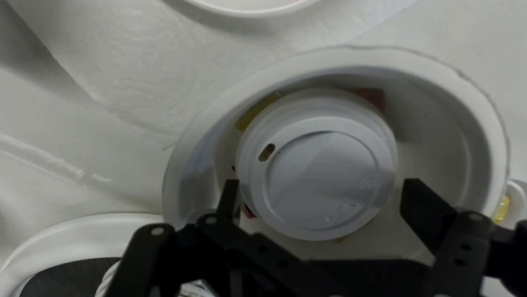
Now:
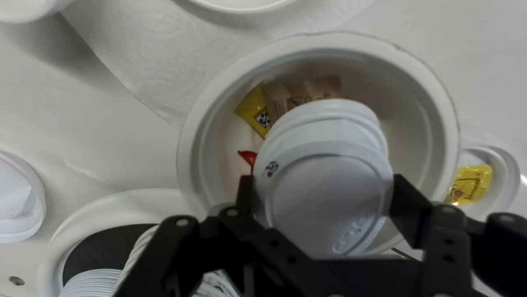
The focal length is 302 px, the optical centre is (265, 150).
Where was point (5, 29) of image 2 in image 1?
out of view
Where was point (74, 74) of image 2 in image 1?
[28, 77]
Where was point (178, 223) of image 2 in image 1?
on the gripper
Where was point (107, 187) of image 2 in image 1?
[71, 210]
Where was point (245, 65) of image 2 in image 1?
[247, 86]
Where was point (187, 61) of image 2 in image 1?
[172, 69]
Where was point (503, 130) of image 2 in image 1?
out of view
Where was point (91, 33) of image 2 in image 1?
[48, 29]
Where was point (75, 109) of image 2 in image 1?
[31, 119]
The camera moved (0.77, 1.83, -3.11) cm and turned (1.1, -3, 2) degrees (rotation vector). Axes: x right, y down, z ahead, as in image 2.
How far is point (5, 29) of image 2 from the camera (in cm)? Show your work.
In image 1: out of view, so can't triangulate
Depth by eye: about 17.9 cm
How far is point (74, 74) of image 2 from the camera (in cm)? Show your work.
In image 1: (28, 77)
Lens distortion: small
Without the rotation = (28, 77) rotated by (-1.1, 3, -2) degrees = (51, 93)
Disparity in x = 51 - 74 = -23 px
Pixels from centre = 51 - 265 = -214 px
Depth = (focal length * move right - pixels from centre * move ahead) / disparity = (302 * 0.77 - (-214) * (-3.11)) / (-23) = (232.54 - 665.54) / (-23) = -433 / (-23) = 18.8 cm
